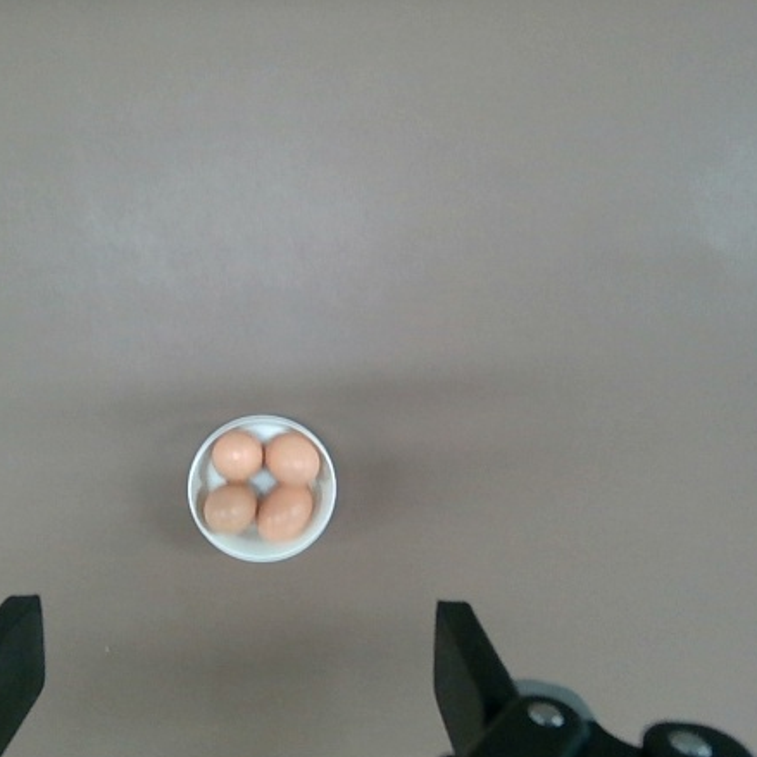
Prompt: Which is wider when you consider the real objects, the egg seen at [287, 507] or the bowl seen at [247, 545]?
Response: The bowl.

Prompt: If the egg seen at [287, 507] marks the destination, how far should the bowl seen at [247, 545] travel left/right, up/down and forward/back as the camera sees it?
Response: 3.3cm to the right, then 3.4cm up, then 1.3cm back.

